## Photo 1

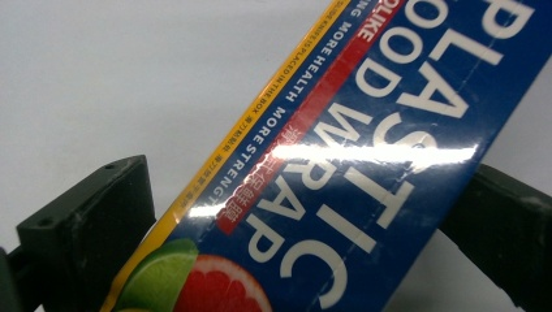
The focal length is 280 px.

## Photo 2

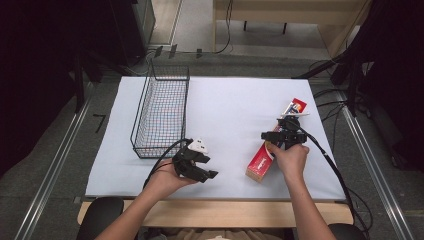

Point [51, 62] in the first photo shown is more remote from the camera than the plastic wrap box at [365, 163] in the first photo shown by 0.084 m.
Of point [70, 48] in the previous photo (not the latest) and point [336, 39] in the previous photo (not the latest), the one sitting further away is point [70, 48] in the previous photo (not the latest).
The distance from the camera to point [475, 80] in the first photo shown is 0.066 m.
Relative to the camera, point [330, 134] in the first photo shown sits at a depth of 0.067 m.
